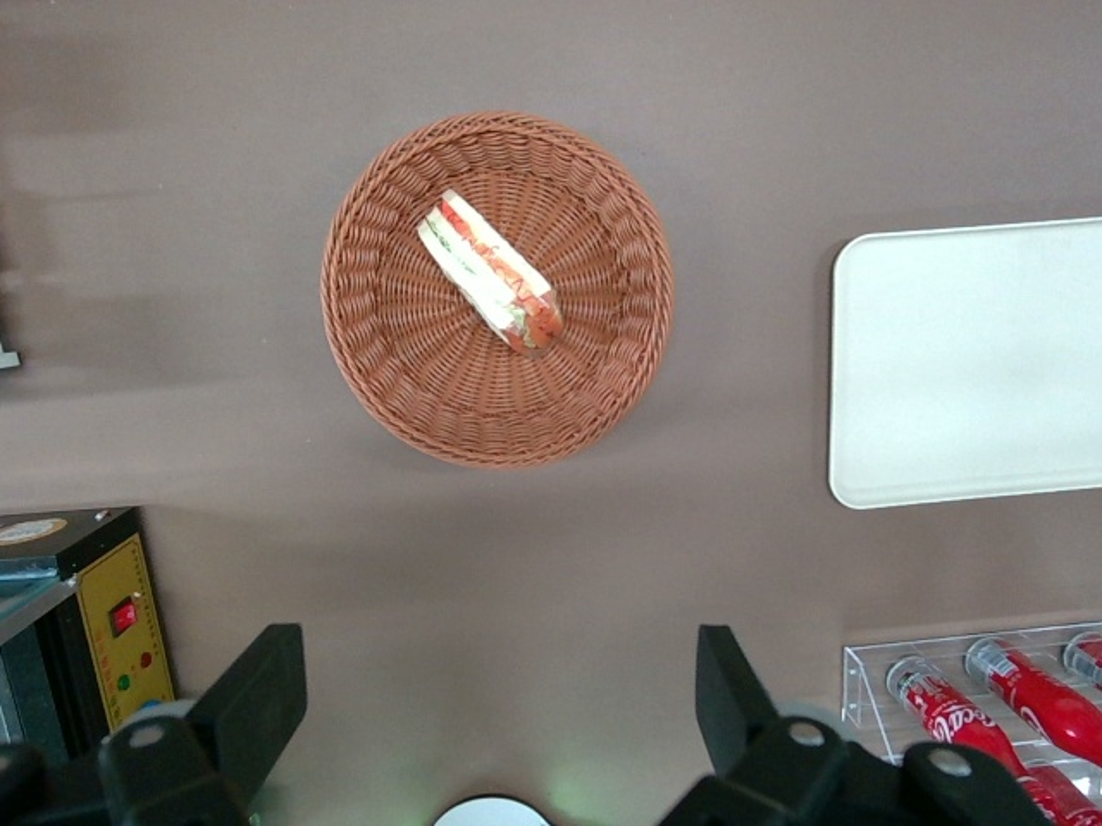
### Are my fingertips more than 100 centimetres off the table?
No

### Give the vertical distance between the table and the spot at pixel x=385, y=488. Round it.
0 centimetres

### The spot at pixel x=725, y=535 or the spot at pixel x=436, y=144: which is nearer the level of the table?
The spot at pixel x=725, y=535

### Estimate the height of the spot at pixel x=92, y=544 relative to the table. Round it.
7 centimetres

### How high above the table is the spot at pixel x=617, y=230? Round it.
2 centimetres

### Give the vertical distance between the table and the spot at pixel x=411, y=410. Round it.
3 centimetres

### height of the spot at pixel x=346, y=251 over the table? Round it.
4 centimetres

